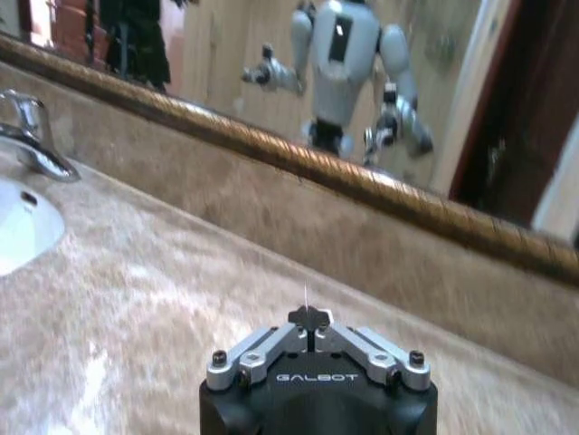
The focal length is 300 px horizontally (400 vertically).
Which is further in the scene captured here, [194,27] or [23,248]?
[194,27]

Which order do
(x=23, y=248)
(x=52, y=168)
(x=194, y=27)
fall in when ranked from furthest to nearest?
(x=194, y=27) > (x=52, y=168) > (x=23, y=248)

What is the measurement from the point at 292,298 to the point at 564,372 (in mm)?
454

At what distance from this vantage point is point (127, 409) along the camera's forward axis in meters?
0.296

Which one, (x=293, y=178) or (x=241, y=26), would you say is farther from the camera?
(x=241, y=26)

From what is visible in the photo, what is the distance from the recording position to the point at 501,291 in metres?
0.481

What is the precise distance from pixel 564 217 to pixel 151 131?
2.974 feet

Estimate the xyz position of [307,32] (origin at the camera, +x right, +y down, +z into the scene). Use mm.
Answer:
(68, -647, 1319)

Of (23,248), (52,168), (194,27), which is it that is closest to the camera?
(23,248)

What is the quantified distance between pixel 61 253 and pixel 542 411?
2.462ft

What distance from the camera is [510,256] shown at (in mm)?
437

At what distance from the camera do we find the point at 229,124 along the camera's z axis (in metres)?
0.557

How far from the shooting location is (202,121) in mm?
574

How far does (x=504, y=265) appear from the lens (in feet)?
1.538

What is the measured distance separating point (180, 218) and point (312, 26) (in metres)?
0.996

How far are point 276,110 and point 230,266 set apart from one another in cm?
161.0

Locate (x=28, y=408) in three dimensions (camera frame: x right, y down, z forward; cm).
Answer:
(-24.8, 13.0, 27.6)

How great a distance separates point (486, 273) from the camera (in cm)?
48.4

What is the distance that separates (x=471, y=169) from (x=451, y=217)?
114.1 centimetres

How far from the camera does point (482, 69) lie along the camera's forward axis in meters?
1.369

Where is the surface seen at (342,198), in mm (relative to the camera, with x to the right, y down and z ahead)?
(92, -34, 537)

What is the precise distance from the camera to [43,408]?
0.278 metres

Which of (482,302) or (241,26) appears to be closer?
(482,302)
